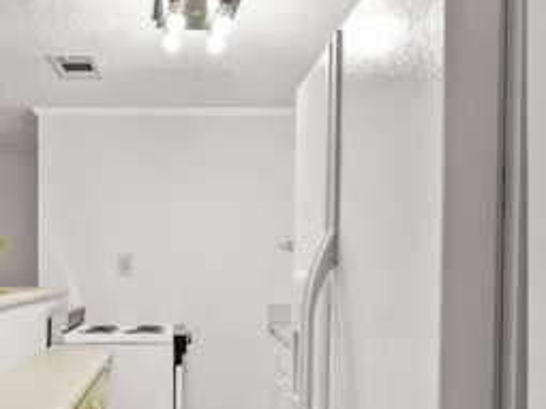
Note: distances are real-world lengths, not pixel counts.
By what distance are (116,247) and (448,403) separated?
3.87 metres

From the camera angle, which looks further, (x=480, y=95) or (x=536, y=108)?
(x=480, y=95)

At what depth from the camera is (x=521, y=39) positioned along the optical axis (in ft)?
2.87

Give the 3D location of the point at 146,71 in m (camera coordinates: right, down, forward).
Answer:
(-0.66, -0.68, 3.82)

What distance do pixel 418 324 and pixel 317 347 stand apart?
0.58 m

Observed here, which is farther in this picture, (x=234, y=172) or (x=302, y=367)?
(x=234, y=172)

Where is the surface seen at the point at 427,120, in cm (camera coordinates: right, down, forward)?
(18, -10, 92)

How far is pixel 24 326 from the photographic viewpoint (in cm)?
328

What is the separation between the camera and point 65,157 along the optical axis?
4524 millimetres

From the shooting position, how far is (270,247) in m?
4.63

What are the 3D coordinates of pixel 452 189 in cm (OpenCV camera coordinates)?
(20, -1, 86)

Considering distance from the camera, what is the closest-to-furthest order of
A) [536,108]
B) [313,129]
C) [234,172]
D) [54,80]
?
[536,108] → [313,129] → [54,80] → [234,172]

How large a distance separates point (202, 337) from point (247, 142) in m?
1.26

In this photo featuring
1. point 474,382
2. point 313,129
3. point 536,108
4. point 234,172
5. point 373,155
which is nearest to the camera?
point 536,108

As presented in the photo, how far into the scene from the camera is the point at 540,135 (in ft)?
2.29

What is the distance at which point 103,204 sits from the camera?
454cm

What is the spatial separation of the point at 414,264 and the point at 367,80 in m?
0.37

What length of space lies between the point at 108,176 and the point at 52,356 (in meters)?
1.47

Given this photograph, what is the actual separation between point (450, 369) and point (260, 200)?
382 cm

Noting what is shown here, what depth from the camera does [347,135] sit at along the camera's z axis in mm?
1308

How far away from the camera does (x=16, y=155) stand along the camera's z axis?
18.0 ft

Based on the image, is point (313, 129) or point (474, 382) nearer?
point (474, 382)

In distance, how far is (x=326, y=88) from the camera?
4.92 ft
